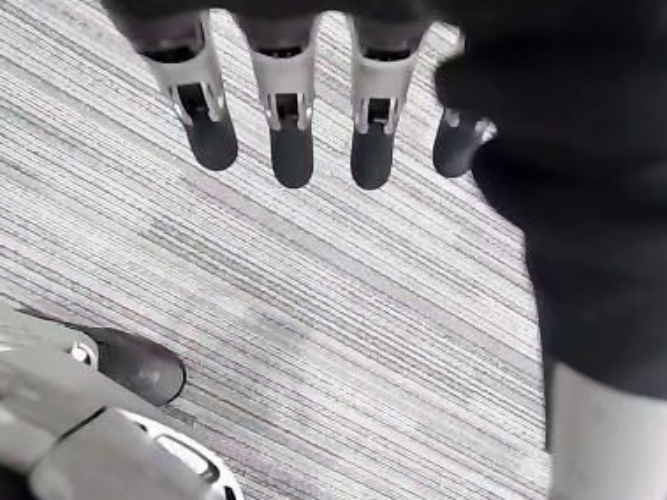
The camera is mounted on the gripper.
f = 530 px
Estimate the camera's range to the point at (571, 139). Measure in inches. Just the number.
2.2
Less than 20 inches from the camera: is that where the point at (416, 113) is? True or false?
false
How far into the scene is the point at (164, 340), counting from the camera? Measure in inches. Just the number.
21.8
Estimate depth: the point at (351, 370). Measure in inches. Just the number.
23.2
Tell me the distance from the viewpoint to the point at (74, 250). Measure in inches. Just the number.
21.6
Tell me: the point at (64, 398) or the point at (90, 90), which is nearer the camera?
point at (64, 398)
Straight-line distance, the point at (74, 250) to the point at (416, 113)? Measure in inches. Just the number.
16.4
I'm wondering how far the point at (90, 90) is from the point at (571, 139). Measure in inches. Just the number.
24.1
